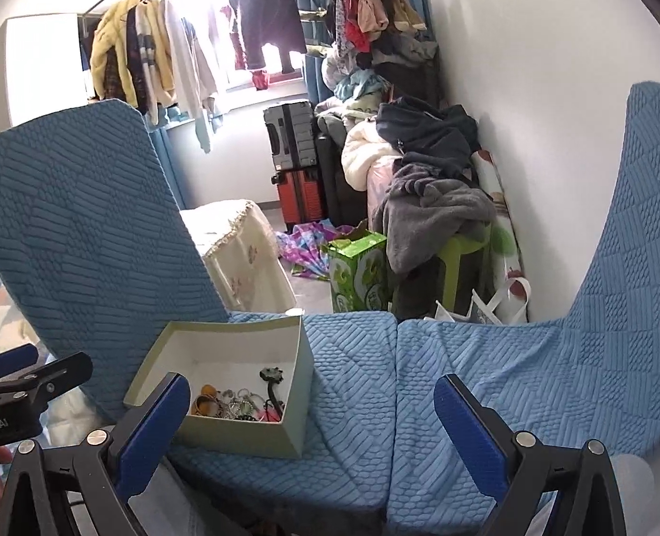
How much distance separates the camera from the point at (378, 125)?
106 centimeters
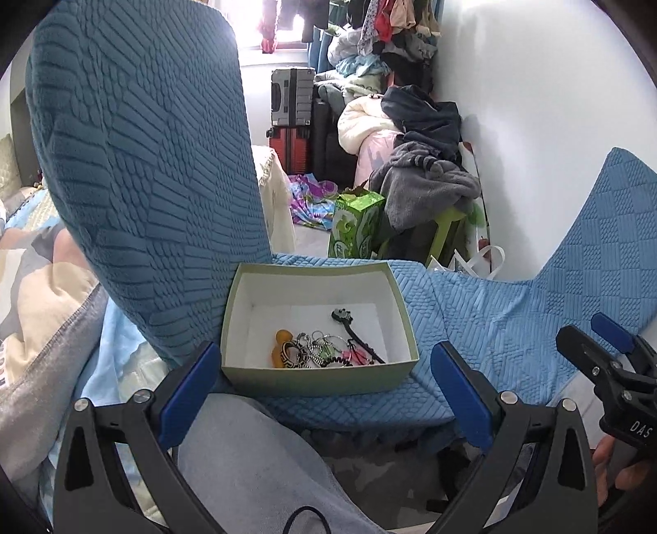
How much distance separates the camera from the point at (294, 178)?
150 centimeters
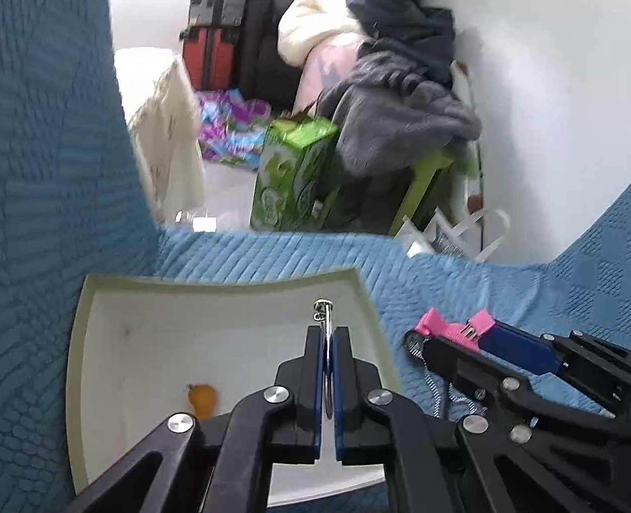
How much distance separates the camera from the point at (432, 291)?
41 centimeters
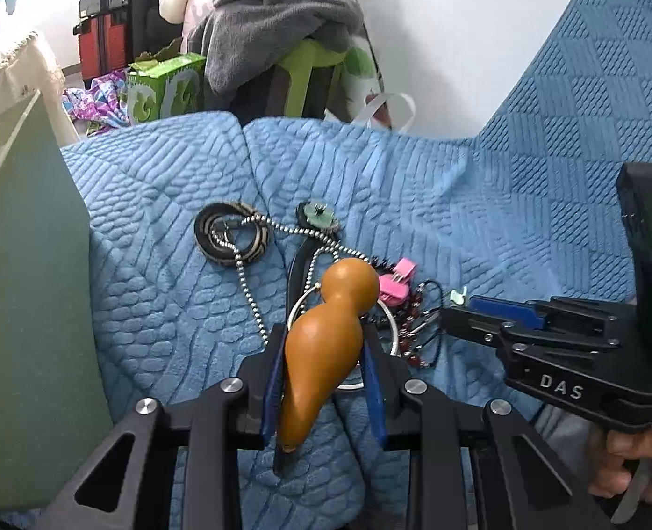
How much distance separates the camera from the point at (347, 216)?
22 centimeters
